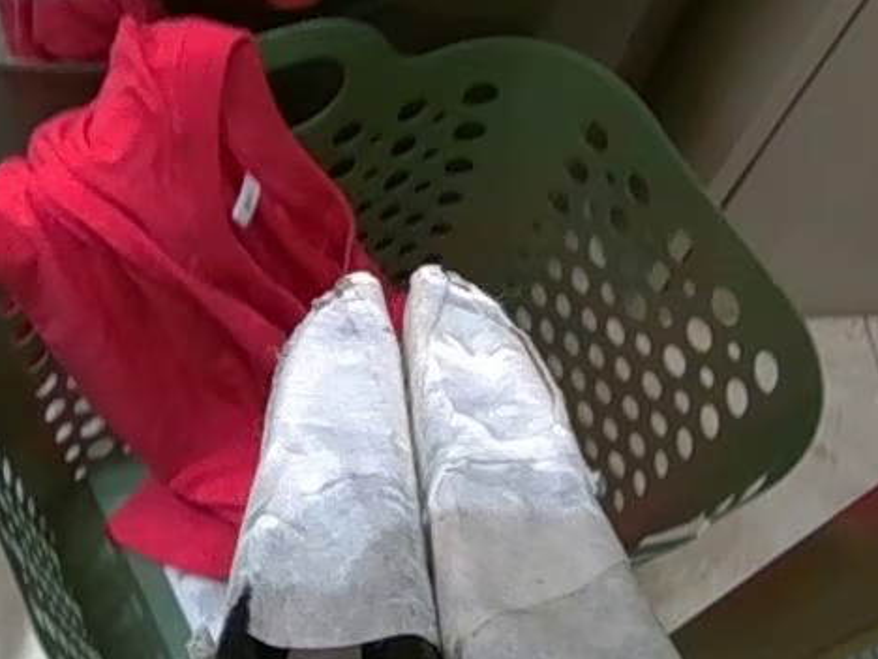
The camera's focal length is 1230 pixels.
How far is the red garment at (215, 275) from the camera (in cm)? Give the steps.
Real span ≈ 17.7 cm
Edges: (59, 360), (347, 205)
Span in the image = sqrt((347 - 59)^2 + (360 - 205)^2) = 327 px
Distance = focal length * real span / span in the image = 1230 * 17.7 / 327 = 66.6 cm
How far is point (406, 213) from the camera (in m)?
0.747
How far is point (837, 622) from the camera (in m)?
0.461
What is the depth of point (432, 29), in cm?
63.3
